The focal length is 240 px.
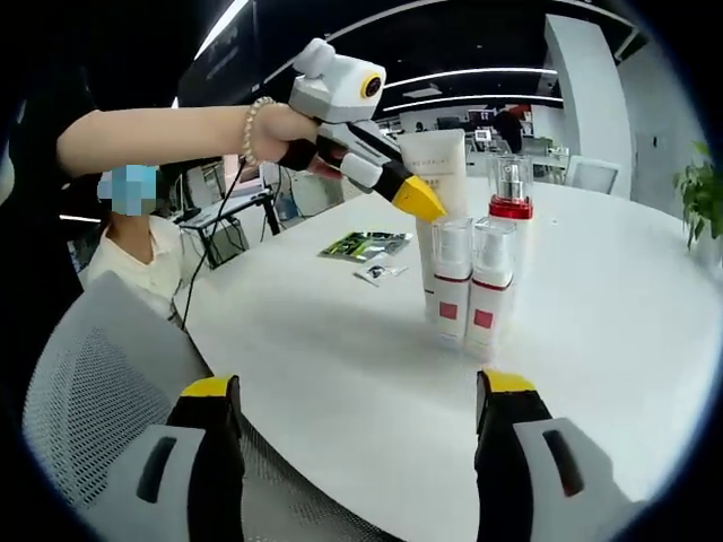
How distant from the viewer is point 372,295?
0.317 meters

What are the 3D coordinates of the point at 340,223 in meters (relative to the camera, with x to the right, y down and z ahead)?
(-0.048, -0.135, 0.647)

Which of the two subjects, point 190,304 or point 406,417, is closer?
point 406,417

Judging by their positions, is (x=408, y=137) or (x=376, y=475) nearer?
(x=376, y=475)

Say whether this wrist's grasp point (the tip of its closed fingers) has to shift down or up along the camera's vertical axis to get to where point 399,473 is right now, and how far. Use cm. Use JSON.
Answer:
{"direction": "down", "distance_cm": 8.1}

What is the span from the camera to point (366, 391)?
0.615 ft

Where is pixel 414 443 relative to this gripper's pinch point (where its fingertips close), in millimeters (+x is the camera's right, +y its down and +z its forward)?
(29, 67, 8)

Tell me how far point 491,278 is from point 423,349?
10.4 centimetres

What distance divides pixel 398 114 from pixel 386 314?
626.3cm

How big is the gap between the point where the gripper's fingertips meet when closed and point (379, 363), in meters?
0.091

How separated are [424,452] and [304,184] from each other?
3.895 meters

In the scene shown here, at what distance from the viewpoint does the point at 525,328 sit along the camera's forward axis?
0.653 feet

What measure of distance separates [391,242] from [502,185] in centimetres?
30.2

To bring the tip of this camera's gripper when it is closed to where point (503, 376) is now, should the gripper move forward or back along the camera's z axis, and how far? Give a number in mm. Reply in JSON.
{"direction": "back", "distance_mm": 39}

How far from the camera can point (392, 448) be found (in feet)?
0.445

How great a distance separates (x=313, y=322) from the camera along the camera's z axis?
29.0 centimetres

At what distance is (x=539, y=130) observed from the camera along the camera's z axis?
12.769ft

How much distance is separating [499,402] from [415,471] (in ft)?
0.315

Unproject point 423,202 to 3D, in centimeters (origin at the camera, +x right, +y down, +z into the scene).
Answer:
(5.2, -5.6, 18.2)

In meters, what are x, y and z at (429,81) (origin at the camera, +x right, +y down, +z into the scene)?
(1.645, -4.368, 4.017)

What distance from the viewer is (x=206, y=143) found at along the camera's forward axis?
0.178 meters

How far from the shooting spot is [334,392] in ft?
0.630

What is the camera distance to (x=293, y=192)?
3675 mm

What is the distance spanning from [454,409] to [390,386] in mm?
59

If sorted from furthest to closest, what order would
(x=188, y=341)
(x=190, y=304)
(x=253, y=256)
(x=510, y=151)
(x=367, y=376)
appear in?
(x=510, y=151), (x=253, y=256), (x=190, y=304), (x=188, y=341), (x=367, y=376)

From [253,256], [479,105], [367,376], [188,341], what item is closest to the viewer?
[367,376]

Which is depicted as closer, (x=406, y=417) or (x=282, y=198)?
(x=406, y=417)
